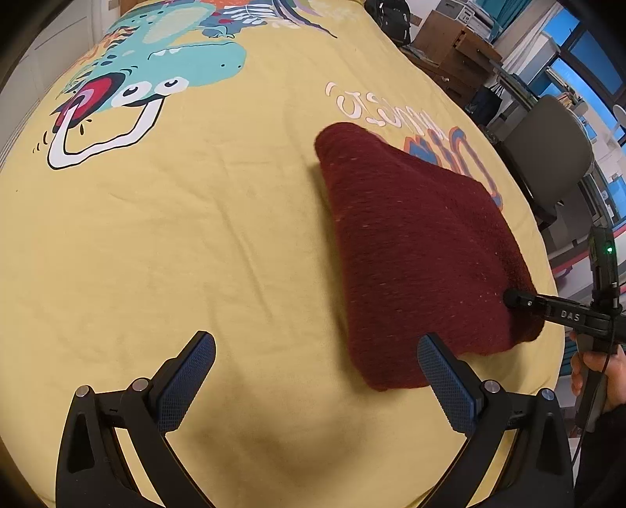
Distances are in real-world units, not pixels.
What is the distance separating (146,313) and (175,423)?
0.151 m

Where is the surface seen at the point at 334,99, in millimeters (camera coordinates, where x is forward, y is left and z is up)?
(342, -34, 280)

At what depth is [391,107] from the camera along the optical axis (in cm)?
39.2

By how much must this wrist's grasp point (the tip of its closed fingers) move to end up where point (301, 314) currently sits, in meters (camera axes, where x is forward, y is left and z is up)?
(0.080, 0.011, -0.011)

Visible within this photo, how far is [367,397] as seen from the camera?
199mm

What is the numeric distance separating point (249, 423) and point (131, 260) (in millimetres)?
186

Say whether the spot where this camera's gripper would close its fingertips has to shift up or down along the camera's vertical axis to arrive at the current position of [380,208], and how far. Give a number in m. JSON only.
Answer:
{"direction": "up", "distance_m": 0.081}

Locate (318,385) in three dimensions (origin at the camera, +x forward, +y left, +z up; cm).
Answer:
(19.3, -0.4, -10.7)

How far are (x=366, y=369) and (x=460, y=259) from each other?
0.127 meters

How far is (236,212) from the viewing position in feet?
0.744

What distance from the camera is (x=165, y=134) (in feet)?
0.783

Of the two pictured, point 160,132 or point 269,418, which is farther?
point 160,132

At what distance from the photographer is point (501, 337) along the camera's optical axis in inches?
7.27

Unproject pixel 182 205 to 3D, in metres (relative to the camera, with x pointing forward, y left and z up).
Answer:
(0.215, 0.135, 0.059)

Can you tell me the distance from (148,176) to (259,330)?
21.4cm

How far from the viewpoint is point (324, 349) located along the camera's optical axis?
0.205 metres

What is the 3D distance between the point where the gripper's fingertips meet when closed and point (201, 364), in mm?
64

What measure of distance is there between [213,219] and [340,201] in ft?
0.401

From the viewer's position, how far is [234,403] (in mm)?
170

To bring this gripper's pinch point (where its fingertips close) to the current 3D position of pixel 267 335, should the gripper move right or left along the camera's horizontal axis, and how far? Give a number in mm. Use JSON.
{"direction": "left", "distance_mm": 39}

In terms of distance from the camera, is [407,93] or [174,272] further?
[407,93]

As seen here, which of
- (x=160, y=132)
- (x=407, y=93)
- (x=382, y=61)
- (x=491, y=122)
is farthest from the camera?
(x=491, y=122)

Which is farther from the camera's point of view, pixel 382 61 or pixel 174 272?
pixel 382 61

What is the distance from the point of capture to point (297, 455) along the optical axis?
16.7 cm

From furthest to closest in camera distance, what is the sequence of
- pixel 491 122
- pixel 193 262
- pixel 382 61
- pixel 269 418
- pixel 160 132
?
pixel 491 122, pixel 382 61, pixel 160 132, pixel 193 262, pixel 269 418

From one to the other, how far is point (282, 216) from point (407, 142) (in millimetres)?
262

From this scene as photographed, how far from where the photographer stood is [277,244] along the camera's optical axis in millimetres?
226
